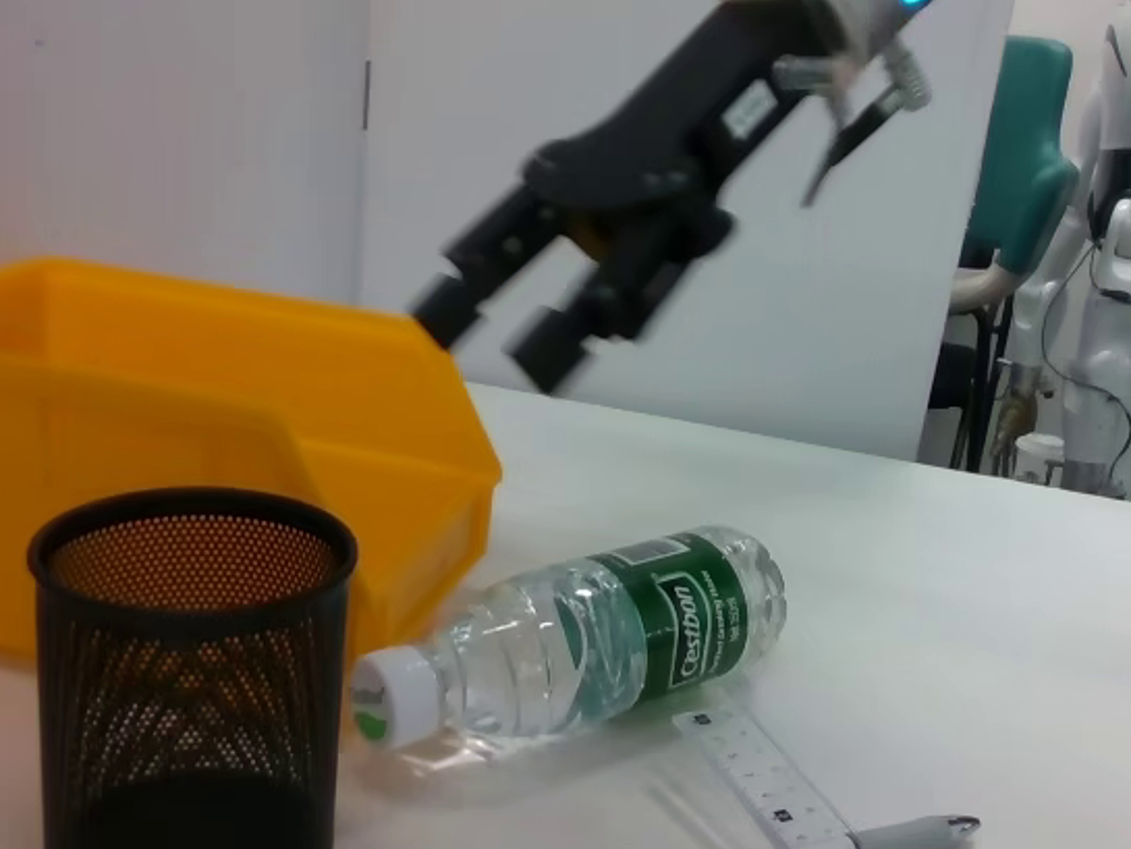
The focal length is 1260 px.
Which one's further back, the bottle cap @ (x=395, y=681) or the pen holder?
The bottle cap
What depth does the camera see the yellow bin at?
410 millimeters
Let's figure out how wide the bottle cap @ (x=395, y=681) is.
27 millimeters
